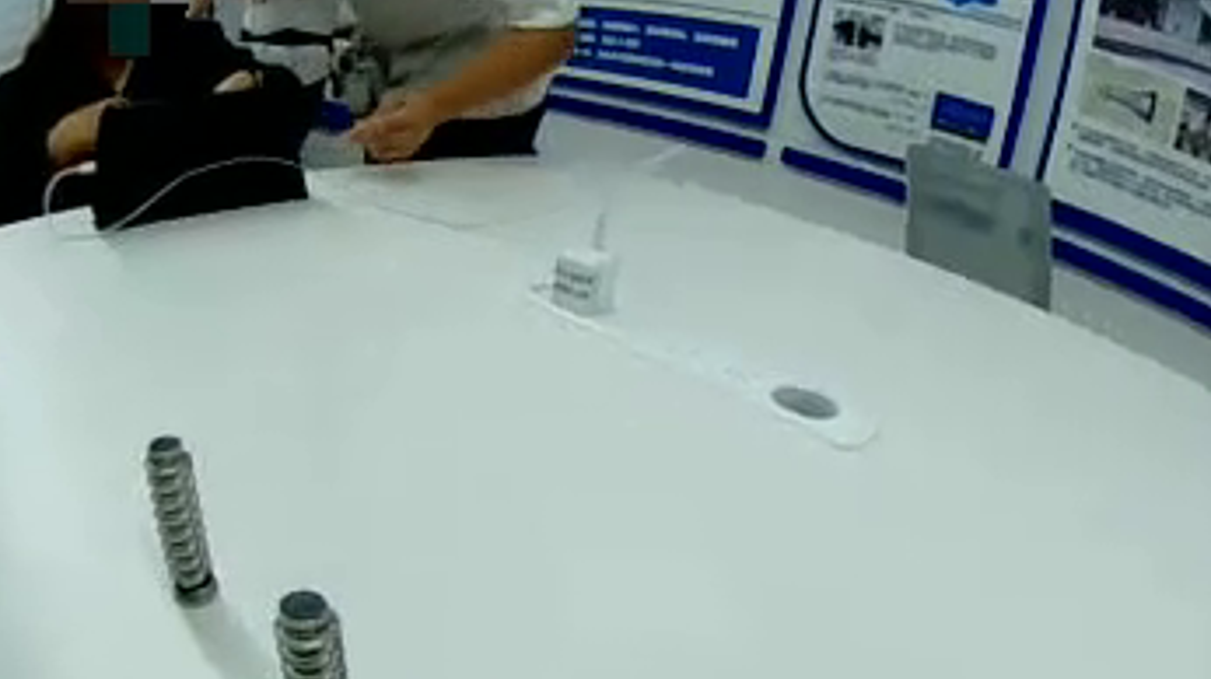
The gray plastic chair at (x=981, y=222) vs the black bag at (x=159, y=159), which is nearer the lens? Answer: The black bag.
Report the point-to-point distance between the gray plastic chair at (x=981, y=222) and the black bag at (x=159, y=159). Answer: About 1332 mm.
